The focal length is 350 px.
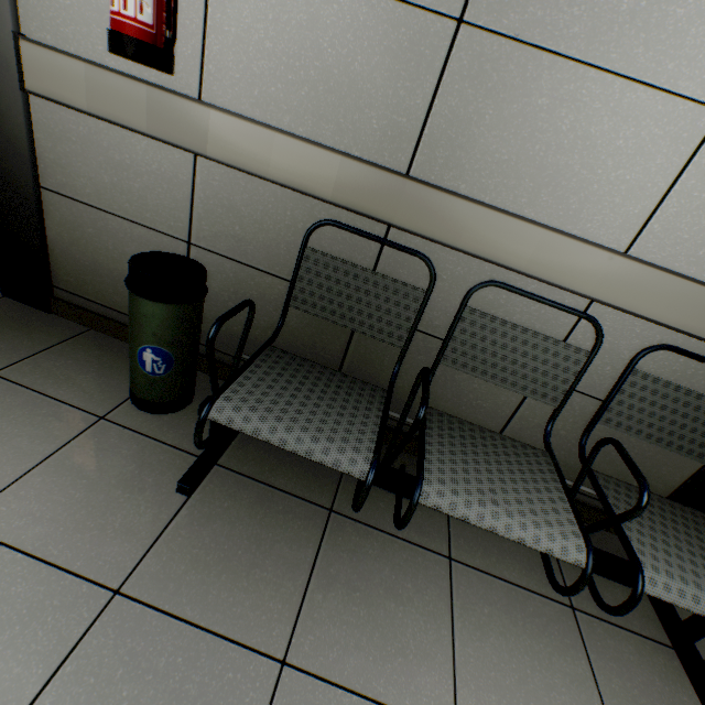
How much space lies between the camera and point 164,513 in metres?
1.20

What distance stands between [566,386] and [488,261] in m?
0.58

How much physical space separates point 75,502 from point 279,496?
66 centimetres

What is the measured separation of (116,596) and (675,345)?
80.1 inches

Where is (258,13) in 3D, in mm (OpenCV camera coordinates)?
(-308, -1106, 1151)

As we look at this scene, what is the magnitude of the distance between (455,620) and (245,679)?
686 mm

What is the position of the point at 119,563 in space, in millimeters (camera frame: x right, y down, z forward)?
(-686, 621, 1038)

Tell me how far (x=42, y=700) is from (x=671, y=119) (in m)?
2.23

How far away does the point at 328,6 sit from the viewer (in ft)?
3.63

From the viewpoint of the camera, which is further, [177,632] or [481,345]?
[481,345]

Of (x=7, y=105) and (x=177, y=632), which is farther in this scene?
(x=7, y=105)

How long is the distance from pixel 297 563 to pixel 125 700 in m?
0.52

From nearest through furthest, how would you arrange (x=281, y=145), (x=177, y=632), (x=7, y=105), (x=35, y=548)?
(x=177, y=632)
(x=35, y=548)
(x=281, y=145)
(x=7, y=105)

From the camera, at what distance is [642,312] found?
126 cm

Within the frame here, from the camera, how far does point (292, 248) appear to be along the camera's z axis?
1476 mm

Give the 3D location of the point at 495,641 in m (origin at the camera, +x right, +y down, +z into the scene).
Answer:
(0.47, 0.96, 1.17)

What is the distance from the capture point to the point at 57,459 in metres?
1.24

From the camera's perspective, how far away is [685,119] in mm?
1053

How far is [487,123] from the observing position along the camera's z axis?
45.5 inches

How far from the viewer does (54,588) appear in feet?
3.11

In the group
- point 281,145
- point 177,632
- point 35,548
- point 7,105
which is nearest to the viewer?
point 177,632

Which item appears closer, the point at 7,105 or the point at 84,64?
the point at 84,64

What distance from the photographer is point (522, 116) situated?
1.13 metres
